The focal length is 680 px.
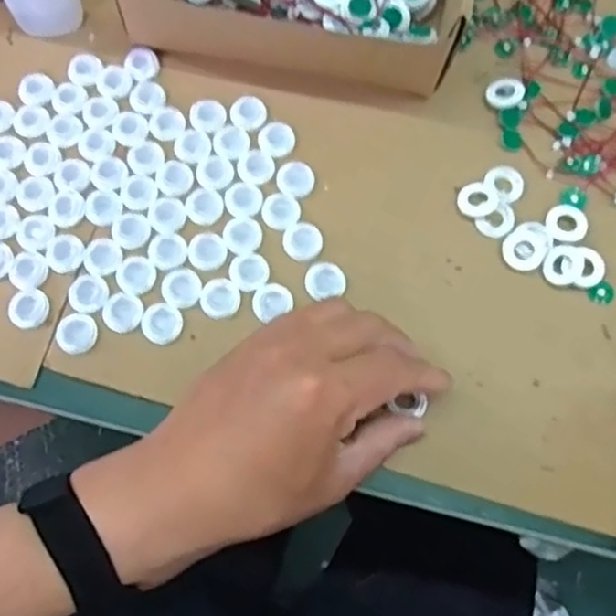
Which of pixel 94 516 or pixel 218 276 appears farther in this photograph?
pixel 218 276

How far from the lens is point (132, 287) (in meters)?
0.387

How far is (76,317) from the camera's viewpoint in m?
0.378

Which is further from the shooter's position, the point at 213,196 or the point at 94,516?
the point at 213,196

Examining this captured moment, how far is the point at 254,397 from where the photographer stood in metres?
0.318

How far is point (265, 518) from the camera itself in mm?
318

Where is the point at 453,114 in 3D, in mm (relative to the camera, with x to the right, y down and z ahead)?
(91, -124, 435)

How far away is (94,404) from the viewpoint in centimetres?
37.5

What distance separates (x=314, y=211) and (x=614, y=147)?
0.191m

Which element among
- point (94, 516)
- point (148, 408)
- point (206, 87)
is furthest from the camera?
point (206, 87)

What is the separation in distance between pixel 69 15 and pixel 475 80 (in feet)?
0.880

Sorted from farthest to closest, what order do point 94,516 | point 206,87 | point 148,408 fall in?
1. point 206,87
2. point 148,408
3. point 94,516

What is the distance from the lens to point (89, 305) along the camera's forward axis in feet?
1.248

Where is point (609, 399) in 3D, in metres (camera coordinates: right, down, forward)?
(0.161, 0.048, 0.390)

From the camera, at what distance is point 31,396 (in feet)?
1.226

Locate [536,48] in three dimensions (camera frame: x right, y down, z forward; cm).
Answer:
(14.9, -17.2, 45.1)

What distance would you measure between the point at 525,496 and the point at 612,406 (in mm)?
70

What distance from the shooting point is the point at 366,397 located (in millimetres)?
322

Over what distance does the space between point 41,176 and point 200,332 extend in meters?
0.139

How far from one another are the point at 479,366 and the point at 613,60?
0.739ft

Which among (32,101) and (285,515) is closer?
(285,515)

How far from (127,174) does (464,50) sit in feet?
0.771

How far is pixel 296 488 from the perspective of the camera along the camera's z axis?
31.8cm
